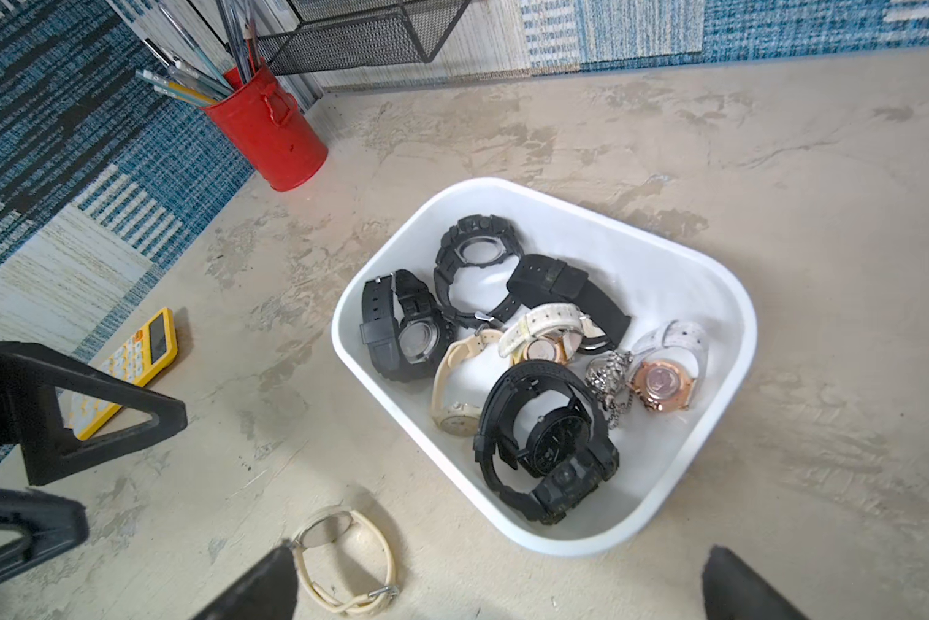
### Tell me how much farther the gripper must advance to line up with the white storage box @ (661, 280).
about 17.7 centimeters

### Left or right: where is the cream watch @ (456, 418) relative to the jaws?
left

### How far should you strafe to line up with the white storage box @ (661, 280)?
right 9.5 centimeters

### I'd like to know the vertical offset, gripper frame, from my fingers' line to the white storage box @ (661, 280).
up 0.8 centimeters

### Would a 7 centimeters advance of the TCP along its approach vector fall short of the cream watch @ (456, 418)?
yes

